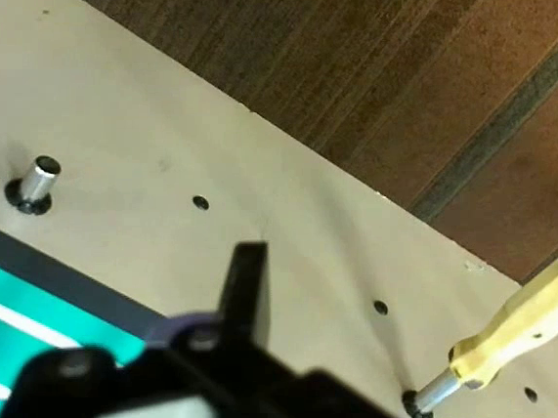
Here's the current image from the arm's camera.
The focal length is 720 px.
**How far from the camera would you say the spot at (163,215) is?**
49.7 centimeters

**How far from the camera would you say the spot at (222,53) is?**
128.4 centimeters

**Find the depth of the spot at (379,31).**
123.4 centimeters

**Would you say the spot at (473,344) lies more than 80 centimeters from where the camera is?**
No

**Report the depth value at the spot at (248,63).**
129.2 centimeters

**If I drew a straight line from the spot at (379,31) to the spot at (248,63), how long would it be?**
24.2 centimeters

